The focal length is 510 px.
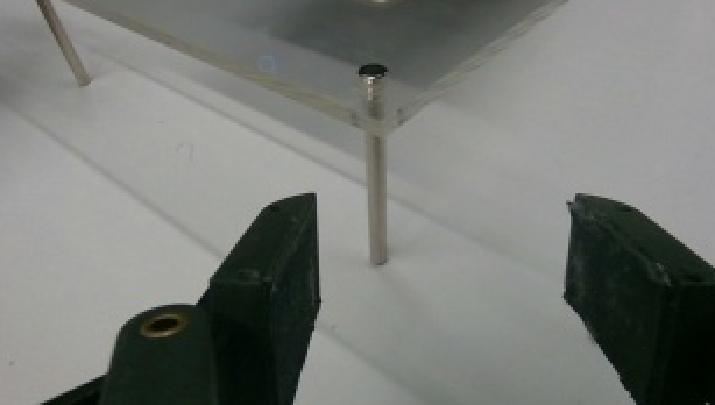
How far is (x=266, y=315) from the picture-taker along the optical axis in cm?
7.0

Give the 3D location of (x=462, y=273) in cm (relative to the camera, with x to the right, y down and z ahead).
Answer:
(3.5, 2.4, 16.8)

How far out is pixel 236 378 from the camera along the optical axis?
0.238ft

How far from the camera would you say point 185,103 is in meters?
0.260

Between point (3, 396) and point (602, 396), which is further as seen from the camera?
point (3, 396)

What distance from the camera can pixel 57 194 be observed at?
0.765 feet

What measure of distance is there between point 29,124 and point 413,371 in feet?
0.786

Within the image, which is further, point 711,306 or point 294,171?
point 294,171

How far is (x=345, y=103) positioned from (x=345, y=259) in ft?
0.220

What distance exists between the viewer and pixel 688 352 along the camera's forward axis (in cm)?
6.6

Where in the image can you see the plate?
(294, 26)

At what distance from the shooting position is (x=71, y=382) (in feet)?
0.562

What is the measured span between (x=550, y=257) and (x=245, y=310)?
0.123m

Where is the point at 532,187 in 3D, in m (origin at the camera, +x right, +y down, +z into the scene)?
(0.065, -0.006, 0.184)

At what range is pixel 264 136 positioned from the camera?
0.232 metres

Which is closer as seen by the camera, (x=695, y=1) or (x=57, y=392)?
(x=57, y=392)

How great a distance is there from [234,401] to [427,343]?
0.091 metres

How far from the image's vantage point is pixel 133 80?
0.283 metres
